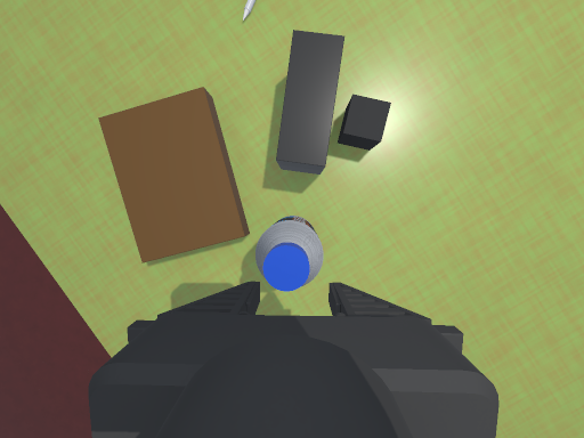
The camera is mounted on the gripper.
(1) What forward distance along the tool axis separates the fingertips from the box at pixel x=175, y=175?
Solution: 4.8 in
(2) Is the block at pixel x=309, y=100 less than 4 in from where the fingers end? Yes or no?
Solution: no
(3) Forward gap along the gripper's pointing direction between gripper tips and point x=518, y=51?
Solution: 5.9 in
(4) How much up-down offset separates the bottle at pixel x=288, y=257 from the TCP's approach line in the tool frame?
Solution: up by 0.6 in
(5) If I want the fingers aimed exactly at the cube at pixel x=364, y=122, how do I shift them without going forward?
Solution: right by 2.6 in, up by 4.9 in
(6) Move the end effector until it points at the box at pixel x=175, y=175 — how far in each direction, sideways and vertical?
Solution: left by 5.1 in, up by 3.0 in
